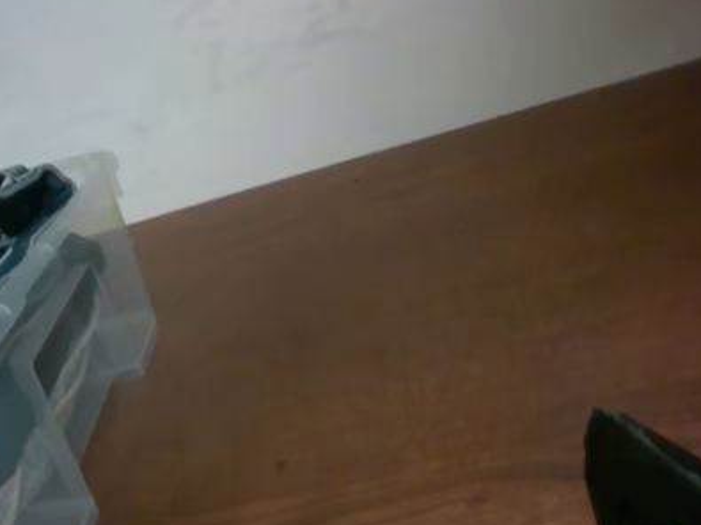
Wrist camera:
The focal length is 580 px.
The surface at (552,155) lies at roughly 21.4 in from the camera.
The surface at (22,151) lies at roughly 21.4 in from the camera.
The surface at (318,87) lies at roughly 22.8 in from the camera.
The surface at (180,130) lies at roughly 22.4 in from the camera.
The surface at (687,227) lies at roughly 16.5 in from the camera.
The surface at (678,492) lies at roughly 3.1 in from the camera.
